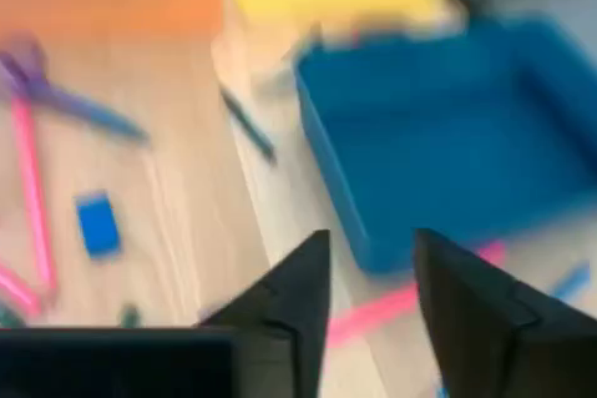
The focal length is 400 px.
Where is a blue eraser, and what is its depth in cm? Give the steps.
Position in the image: (96, 216)
Endpoints: (81, 230), (114, 221)
Size in pixels = sqrt((114 - 81)^2 + (230 - 221)^2) = 34 px
True size: about 2.2 cm
Depth = focal length * true size / size in pixels = 400 * 2.2 / 34 = 25.9 cm
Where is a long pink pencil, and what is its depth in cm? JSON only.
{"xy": [21, 111], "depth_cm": 32.9}
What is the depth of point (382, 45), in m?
0.34
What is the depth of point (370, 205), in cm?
31.9
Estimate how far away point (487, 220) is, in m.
0.32
